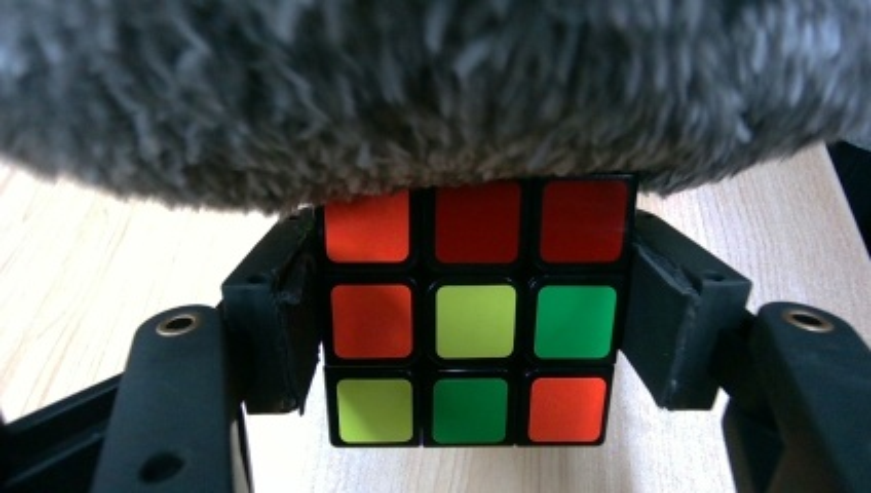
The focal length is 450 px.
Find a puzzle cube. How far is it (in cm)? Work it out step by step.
Location: (475, 313)
Edges: (321, 310), (623, 310)
Apparent span = 623 - 321 = 302 px
Real span ≈ 6.0 cm
Distance from the camera = focal length * real span / apparent span = 450 * 6.0 / 302 = 8.9 cm
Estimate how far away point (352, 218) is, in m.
0.083
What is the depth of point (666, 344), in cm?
7.7
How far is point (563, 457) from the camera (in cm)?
14.5
